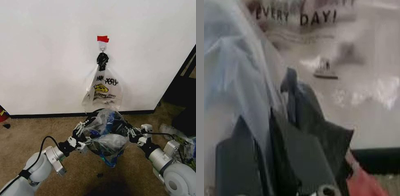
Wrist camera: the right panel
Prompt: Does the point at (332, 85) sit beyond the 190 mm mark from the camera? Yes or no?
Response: Yes.

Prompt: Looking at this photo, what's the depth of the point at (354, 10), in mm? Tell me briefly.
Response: In camera coordinates, the point at (354, 10) has a depth of 390 mm.

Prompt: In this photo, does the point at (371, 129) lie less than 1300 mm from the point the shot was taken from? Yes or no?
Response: Yes.

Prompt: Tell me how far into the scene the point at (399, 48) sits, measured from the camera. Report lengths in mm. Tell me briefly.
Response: The estimated depth of the point at (399, 48) from the camera is 383 mm.

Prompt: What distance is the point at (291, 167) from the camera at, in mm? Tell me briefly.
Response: Measured from the camera, the point at (291, 167) is 105 mm away.

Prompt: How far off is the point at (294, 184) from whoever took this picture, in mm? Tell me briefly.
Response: The camera sees the point at (294, 184) at a depth of 100 mm.

